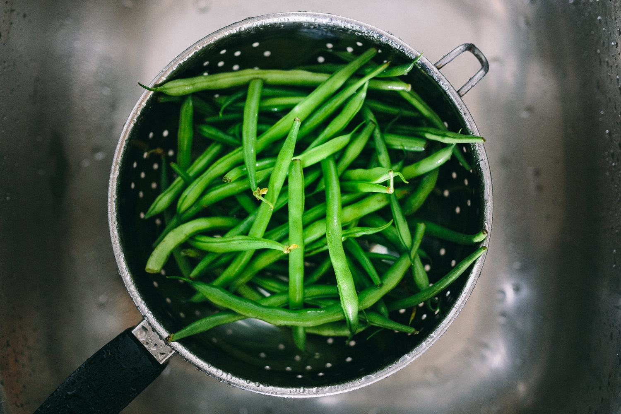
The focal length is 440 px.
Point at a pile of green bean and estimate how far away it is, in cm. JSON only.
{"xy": [316, 192], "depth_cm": 27.3}
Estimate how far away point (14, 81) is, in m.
0.30
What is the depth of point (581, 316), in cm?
31.9
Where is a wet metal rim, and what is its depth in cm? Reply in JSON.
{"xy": [362, 33], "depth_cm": 24.4}
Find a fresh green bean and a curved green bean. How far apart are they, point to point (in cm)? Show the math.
Fresh green bean: at (256, 74), depth ≈ 26.4 cm
Curved green bean: at (337, 244), depth ≈ 24.0 cm
Difference in the image plane ≈ 11.1 cm
Depth difference = 26.4 - 24.0 = 2.4 cm
Distance = sqrt(difference in the image plane^2 + depth difference^2) = sqrt(11.1^2 + 2.4^2) = 11.4 cm
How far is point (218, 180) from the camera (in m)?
0.27
